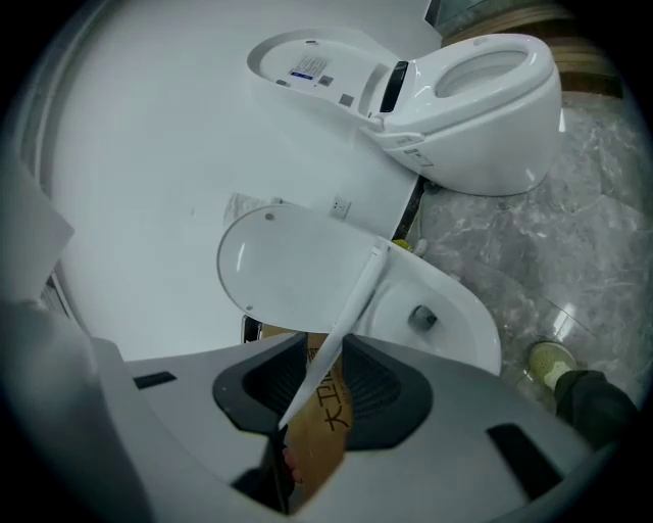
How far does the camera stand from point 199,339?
74.1 cm

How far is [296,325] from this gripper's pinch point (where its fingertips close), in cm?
39.7

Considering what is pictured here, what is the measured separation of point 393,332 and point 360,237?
1.114 feet

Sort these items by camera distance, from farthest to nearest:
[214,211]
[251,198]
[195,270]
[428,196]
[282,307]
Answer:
[428,196] → [195,270] → [214,211] → [282,307] → [251,198]

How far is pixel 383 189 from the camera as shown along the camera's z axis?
677 millimetres

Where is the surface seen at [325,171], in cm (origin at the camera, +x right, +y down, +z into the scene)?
(-0.2, -36.2, 58.5)

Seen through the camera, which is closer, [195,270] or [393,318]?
[393,318]

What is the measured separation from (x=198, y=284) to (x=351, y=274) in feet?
2.37

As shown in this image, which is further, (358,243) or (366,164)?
(366,164)

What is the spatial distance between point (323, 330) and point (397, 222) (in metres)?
0.64

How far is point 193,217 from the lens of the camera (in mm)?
509

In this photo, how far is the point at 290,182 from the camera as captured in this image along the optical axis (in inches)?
22.37

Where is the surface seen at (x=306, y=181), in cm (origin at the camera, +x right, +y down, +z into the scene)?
(-8.1, -31.4, 58.3)

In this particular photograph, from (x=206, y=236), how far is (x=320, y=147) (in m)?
0.60

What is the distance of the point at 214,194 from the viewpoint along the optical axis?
1.654ft

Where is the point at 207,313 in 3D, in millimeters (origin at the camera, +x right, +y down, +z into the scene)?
(-642, 292, 689)

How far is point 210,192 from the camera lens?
0.50 m

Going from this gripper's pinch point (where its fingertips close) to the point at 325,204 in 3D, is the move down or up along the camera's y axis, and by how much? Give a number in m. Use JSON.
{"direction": "up", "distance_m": 0.285}

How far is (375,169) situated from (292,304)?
66.4 cm

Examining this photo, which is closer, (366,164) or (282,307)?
(282,307)

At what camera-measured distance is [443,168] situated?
40.1 cm

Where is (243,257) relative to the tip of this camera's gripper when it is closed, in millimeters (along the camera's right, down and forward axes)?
(-198, -56, 247)

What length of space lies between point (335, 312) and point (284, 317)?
6.19 inches

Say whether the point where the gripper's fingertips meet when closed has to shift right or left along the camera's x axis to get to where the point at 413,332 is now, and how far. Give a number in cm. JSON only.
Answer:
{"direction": "right", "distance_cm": 29.8}

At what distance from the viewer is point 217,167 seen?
46.7 centimetres

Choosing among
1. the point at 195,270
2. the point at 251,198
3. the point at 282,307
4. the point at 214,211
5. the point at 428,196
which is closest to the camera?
the point at 251,198

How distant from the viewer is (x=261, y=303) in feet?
1.35
